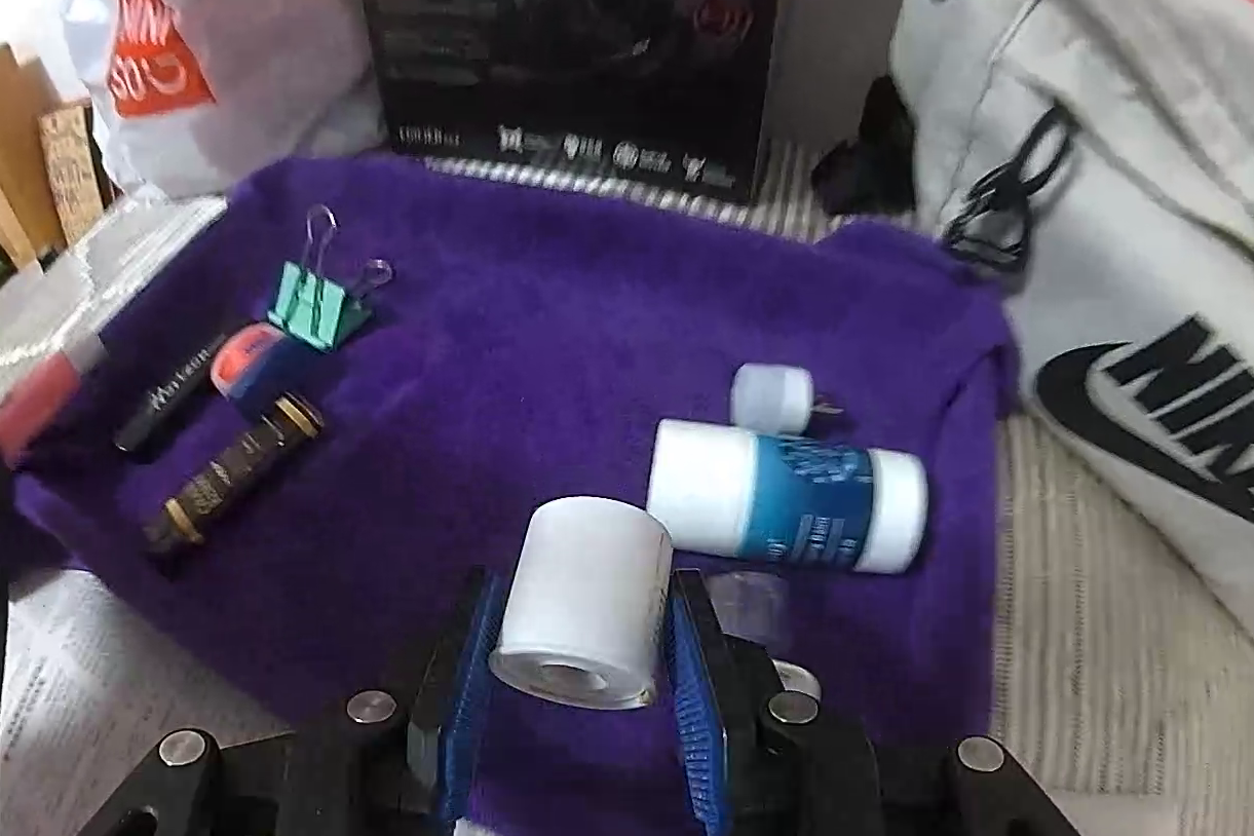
hey, quick one: if someone slid the purple towel at pixel [543, 328] over to the white paper roll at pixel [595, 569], would it be getting closer to the camera or farther from it?
A) closer
B) farther
A

To get to the purple towel at pixel [543, 328], does the white paper roll need to travel up or down in the frame?
A) down
B) up
B

Is the white paper roll more than 40 mm wide from edge to edge?
A) Yes
B) No
B

